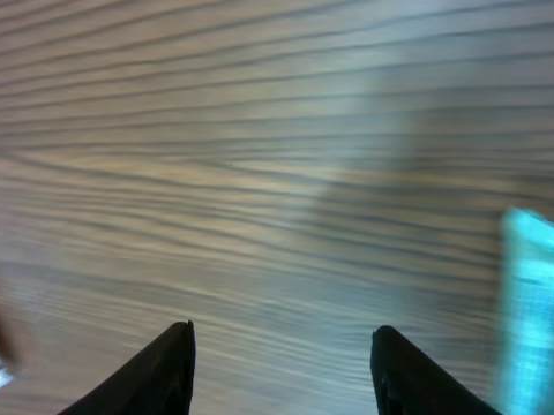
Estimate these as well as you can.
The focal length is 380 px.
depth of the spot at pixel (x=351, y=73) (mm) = 150
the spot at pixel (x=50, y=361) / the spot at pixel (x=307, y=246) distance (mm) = 213
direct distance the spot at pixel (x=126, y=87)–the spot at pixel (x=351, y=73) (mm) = 109
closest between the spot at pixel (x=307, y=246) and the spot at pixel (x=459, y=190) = spot at pixel (x=459, y=190)
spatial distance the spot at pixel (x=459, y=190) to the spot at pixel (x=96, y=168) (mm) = 180
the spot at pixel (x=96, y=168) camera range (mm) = 204
